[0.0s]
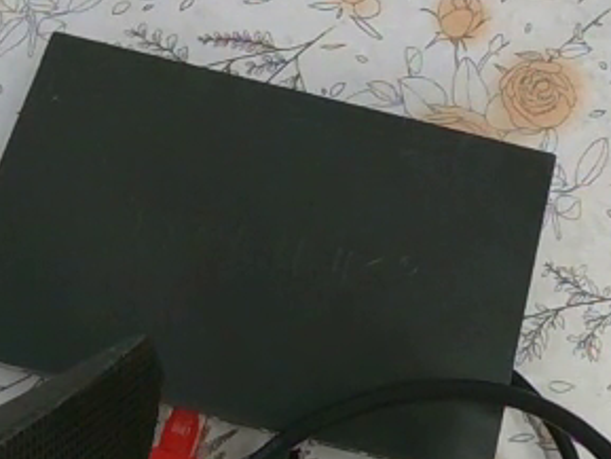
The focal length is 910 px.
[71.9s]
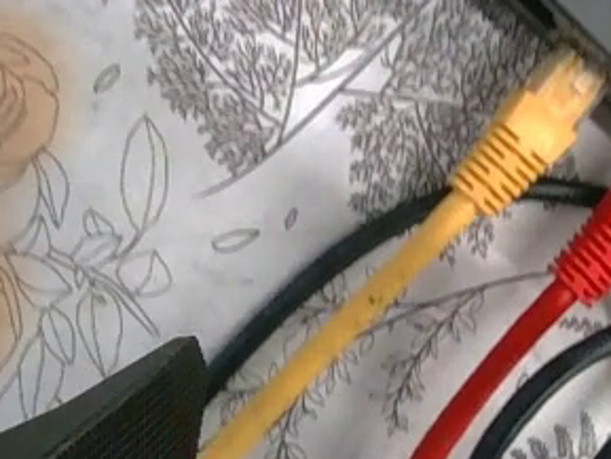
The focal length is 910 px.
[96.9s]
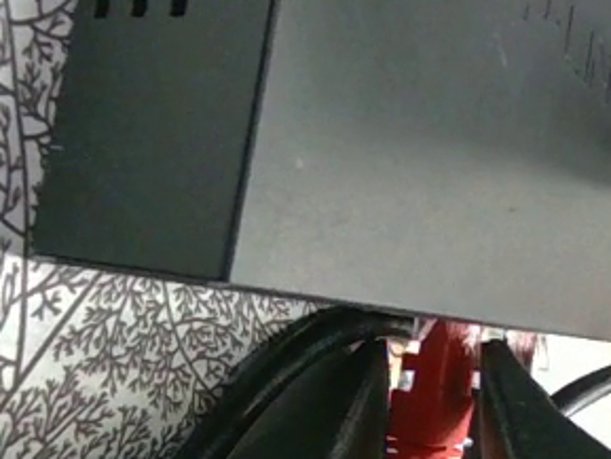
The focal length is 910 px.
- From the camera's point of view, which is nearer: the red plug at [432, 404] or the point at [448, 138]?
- The point at [448, 138]
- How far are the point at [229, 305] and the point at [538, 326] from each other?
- Roughly 54 millimeters
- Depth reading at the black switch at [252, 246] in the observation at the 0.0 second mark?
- Roughly 267 millimeters
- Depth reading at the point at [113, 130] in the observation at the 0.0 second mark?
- Roughly 278 millimeters
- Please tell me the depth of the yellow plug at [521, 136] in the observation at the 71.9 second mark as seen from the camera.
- Roughly 159 millimeters
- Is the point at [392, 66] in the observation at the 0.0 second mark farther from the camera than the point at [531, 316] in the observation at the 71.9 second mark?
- Yes
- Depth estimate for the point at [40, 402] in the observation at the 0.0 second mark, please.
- Roughly 118 millimeters
